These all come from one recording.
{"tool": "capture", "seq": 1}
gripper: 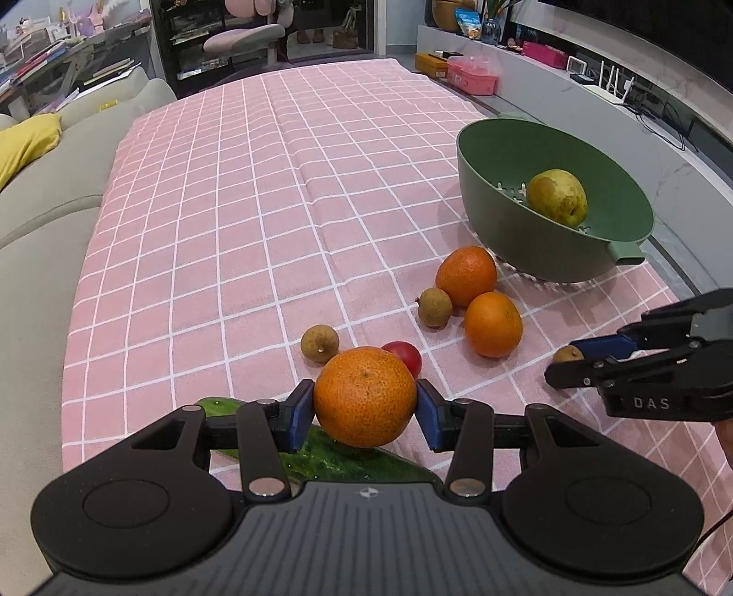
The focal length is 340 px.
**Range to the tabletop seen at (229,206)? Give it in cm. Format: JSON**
{"value_cm": 33.8}

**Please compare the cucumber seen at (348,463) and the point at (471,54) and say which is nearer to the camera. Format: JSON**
{"value": "cucumber seen at (348,463)"}

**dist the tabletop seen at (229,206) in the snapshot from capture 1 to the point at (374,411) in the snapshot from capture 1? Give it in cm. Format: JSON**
{"value_cm": 30.2}

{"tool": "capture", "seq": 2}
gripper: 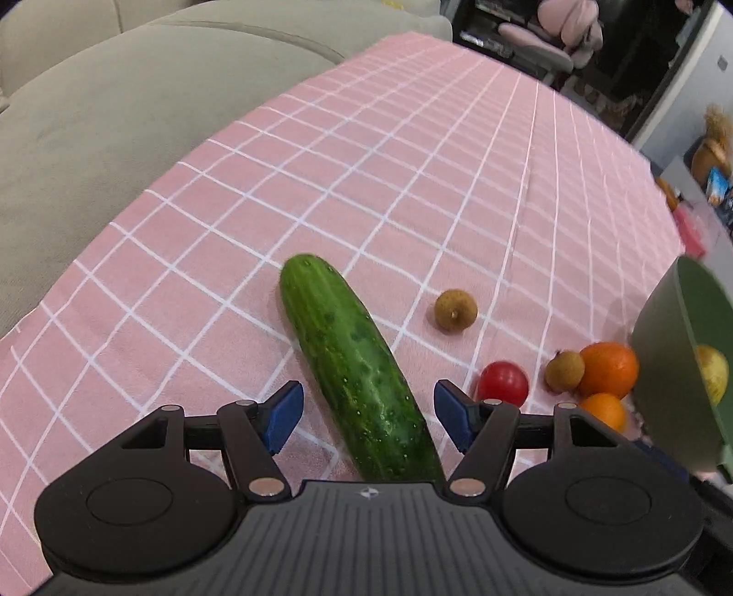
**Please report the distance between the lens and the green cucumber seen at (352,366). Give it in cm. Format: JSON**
{"value_cm": 14.4}

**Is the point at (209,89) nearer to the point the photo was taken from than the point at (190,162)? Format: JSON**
{"value": false}

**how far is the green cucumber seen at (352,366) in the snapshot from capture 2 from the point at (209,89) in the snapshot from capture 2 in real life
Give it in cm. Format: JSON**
{"value_cm": 37.5}

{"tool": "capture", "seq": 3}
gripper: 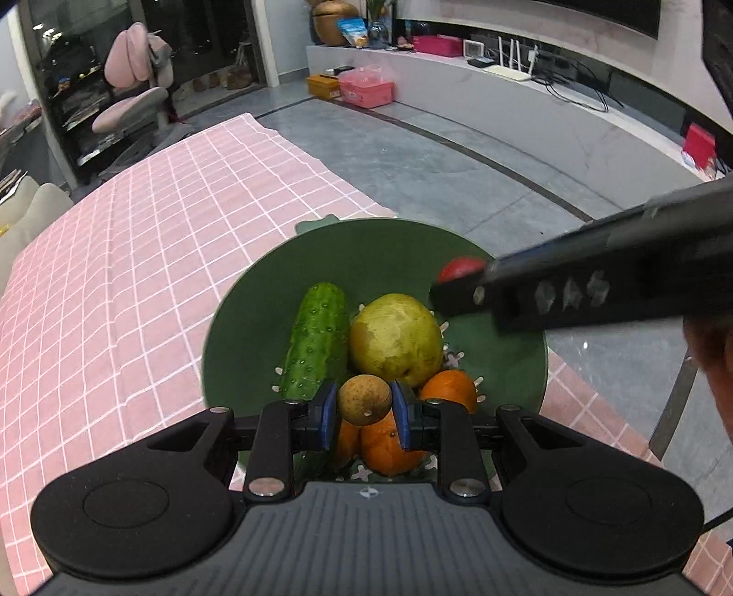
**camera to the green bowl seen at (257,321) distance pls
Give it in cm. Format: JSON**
{"value_cm": 22.5}

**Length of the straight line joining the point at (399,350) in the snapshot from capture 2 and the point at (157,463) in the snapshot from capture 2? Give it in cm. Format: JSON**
{"value_cm": 14.7}

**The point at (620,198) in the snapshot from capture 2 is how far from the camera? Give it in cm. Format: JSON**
{"value_cm": 39.3}

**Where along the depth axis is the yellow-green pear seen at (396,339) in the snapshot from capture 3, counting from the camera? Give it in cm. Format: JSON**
{"value_cm": 20.2}

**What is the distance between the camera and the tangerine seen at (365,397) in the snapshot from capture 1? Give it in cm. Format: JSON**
{"value_cm": 12.4}

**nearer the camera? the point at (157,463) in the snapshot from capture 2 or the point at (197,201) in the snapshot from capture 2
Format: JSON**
{"value": "point at (157,463) in the snapshot from capture 2"}

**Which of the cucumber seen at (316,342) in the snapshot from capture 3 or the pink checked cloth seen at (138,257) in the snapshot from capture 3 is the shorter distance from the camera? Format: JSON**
{"value": "cucumber"}

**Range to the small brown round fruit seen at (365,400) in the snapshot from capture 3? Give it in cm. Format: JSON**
{"value_cm": 13.8}

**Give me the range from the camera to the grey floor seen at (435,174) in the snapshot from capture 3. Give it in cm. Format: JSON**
{"value_cm": 114.9}

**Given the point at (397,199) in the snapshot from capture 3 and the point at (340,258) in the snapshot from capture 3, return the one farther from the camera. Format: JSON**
{"value": "point at (397,199) in the snapshot from capture 3"}

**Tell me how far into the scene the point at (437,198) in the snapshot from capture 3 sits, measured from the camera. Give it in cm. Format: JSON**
{"value_cm": 105.7}

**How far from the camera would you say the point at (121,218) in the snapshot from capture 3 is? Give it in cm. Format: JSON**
{"value_cm": 44.5}

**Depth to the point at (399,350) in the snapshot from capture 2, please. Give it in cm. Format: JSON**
{"value_cm": 19.1}

